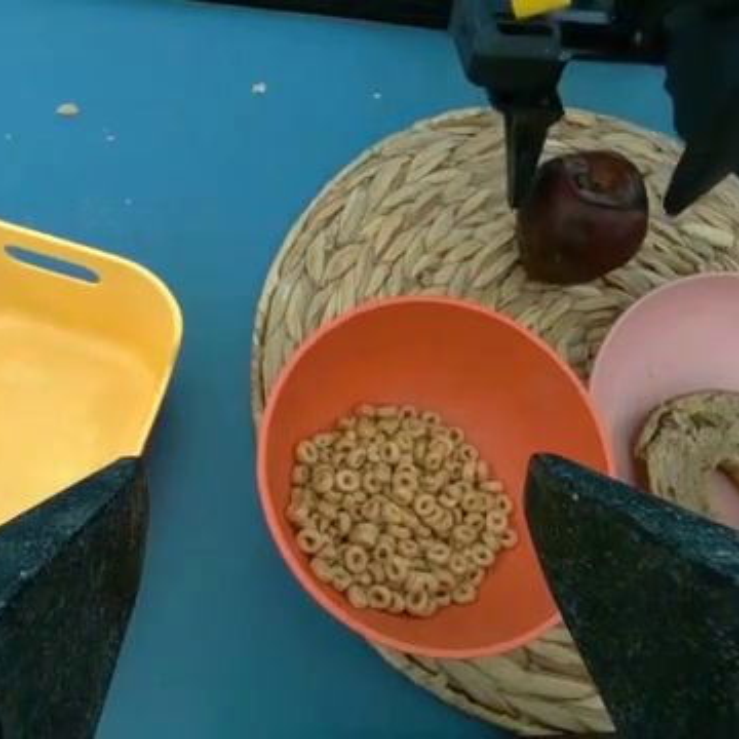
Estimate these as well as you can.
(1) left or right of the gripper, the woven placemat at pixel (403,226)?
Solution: Right
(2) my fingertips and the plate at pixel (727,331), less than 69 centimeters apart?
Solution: Yes
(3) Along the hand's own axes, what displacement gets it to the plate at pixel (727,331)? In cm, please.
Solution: Right by 23.5 centimeters, down by 4.7 centimeters, forward by 26.0 centimeters
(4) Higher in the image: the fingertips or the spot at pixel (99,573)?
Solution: The fingertips
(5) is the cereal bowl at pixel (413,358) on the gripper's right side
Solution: Yes
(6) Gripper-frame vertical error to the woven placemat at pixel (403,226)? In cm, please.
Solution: Up by 0.5 centimeters
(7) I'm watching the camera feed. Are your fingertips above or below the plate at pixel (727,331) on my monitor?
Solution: Below
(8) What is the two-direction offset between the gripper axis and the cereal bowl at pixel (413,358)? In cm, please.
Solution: Right by 4.9 centimeters, down by 4.6 centimeters
